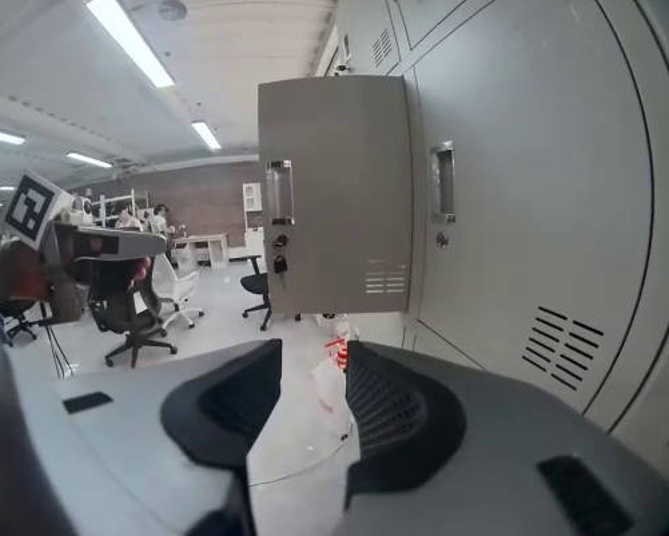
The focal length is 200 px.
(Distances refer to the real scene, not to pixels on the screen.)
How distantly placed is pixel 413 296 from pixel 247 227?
432.5 centimetres

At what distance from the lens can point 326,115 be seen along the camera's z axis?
275mm

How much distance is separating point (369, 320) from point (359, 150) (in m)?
0.411

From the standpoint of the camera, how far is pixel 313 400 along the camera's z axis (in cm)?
117.9

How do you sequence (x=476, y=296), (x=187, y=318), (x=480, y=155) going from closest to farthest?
(x=480, y=155), (x=476, y=296), (x=187, y=318)

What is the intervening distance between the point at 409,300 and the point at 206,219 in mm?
4671

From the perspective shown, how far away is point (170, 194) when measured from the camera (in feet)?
11.308

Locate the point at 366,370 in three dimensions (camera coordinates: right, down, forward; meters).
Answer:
(0.015, 0.048, 0.090)

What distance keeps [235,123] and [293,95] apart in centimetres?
382.2

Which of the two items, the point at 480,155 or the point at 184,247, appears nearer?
the point at 480,155

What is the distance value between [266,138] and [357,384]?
13.89 inches

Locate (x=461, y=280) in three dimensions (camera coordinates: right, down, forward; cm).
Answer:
(16.4, 1.8, 24.3)

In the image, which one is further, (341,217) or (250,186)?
(250,186)

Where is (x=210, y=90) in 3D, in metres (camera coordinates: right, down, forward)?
(-1.633, -2.357, 1.792)

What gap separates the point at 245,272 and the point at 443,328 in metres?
3.964

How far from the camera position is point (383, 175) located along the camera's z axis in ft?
0.998

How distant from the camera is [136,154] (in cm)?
271.3

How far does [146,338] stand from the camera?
4.502 ft

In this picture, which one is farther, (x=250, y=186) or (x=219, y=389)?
(x=250, y=186)

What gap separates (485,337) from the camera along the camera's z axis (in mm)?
211

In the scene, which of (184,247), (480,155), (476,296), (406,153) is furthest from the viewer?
(184,247)

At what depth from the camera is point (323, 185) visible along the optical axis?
1.009 ft

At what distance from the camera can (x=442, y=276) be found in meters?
0.275
